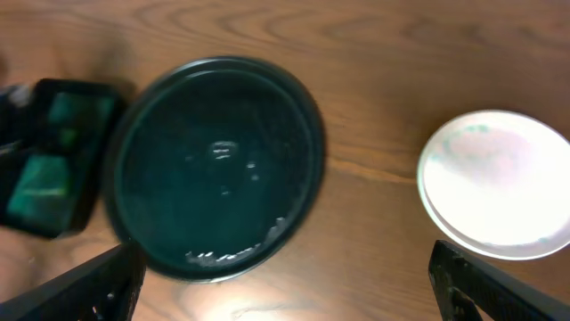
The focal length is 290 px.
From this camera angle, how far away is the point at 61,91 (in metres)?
0.524

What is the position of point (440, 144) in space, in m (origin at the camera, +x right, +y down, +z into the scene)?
(0.215, -0.020, 0.391)

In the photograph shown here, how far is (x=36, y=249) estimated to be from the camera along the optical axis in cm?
47.8

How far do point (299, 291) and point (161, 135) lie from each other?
1.079 feet

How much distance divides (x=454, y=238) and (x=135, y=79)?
0.576 meters

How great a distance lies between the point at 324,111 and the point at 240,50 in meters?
0.192

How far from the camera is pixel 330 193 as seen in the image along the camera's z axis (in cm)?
41.2

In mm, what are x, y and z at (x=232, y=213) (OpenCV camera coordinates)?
(-73, 79, 424)

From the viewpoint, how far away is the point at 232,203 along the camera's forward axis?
0.429 meters

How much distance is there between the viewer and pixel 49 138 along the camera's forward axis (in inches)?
19.66

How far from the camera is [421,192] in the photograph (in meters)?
0.373

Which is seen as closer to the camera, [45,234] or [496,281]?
[496,281]

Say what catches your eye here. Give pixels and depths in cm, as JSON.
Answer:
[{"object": "plates", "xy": [496, 182], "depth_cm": 37.0}]

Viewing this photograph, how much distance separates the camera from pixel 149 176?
0.468 m

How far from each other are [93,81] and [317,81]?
1.428 feet

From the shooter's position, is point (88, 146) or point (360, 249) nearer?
point (360, 249)

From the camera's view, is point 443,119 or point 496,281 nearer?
point 496,281

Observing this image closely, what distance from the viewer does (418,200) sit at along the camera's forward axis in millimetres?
386
